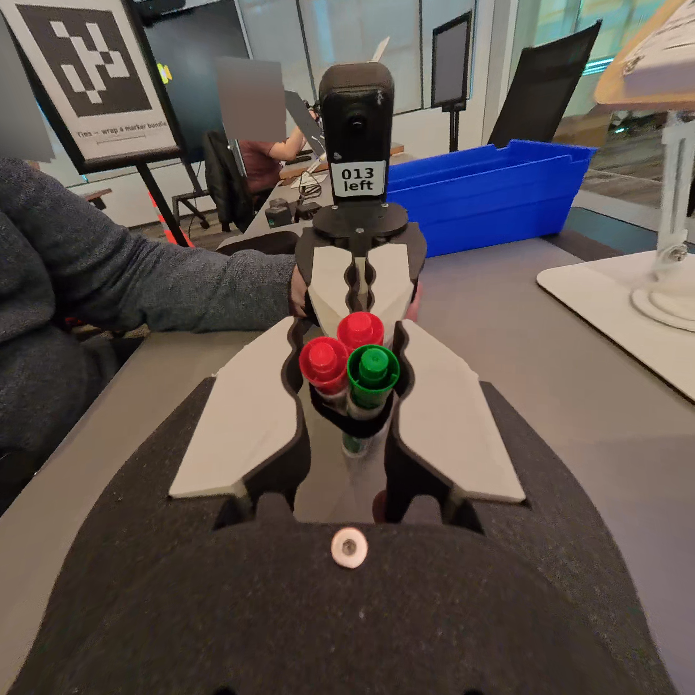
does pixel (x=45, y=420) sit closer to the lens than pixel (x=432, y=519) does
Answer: nope
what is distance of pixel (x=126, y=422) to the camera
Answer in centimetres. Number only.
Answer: 27.3
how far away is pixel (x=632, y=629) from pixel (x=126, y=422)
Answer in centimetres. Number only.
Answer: 34.0
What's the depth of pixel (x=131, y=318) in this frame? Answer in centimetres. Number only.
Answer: 37.5
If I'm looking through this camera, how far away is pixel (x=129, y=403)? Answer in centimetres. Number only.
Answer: 29.4
